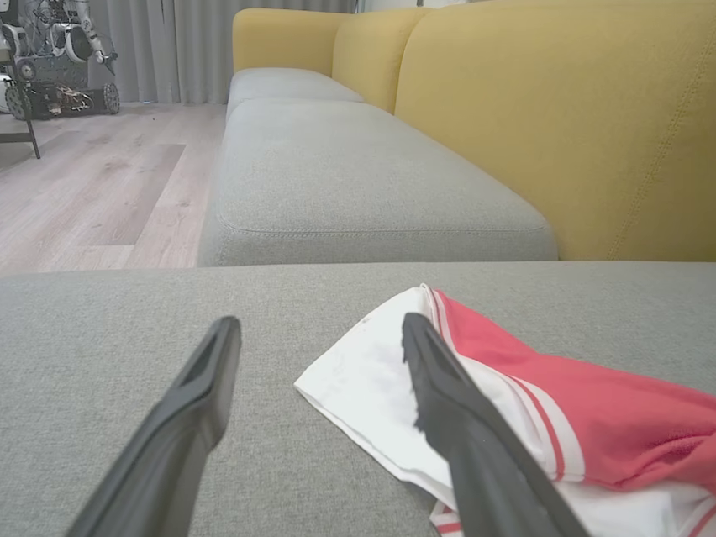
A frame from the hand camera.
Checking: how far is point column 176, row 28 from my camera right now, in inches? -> 121 in
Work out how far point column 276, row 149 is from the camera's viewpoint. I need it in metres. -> 0.82 m
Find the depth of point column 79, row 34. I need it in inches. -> 101 in
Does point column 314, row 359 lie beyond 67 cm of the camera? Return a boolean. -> false
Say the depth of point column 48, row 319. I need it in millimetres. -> 294 mm
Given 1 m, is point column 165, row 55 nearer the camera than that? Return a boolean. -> false
